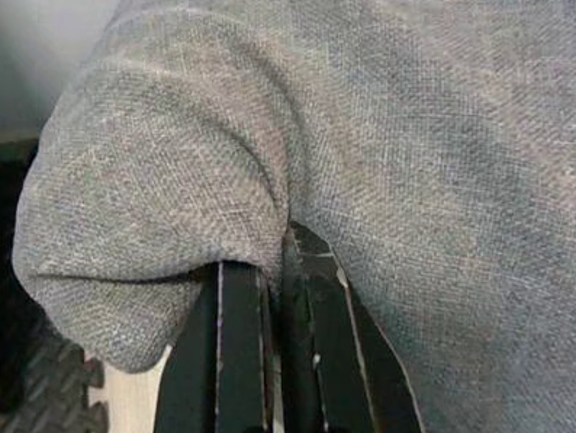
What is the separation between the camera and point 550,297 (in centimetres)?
10.2

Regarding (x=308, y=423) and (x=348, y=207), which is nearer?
(x=308, y=423)

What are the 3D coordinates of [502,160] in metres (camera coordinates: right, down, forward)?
(0.037, -0.010, 0.106)

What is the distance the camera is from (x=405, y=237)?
0.106 metres

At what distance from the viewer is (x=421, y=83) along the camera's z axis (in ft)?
0.374

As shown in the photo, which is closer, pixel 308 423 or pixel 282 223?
pixel 308 423

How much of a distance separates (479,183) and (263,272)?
0.042 meters

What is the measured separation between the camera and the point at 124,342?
95mm

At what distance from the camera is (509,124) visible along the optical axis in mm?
110

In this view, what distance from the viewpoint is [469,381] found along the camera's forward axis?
108mm

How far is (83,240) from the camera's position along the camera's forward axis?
9.4 cm

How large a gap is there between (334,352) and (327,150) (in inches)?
1.76

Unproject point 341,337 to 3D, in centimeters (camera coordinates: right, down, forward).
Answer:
(0.7, 1.6, 7.9)

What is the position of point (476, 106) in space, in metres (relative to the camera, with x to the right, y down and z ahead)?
(0.034, -0.020, 0.111)

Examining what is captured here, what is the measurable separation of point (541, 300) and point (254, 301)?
49mm

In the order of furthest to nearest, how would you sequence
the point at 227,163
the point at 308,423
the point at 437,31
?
the point at 437,31 → the point at 227,163 → the point at 308,423

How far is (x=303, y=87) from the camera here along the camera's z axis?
11.3cm

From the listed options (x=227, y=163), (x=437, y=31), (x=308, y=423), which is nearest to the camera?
(x=308, y=423)

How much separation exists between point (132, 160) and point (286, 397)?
45 mm

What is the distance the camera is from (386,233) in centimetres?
10.6

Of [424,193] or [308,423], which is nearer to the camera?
[308,423]

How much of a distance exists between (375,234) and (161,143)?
40 mm

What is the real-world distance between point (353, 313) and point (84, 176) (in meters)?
0.049
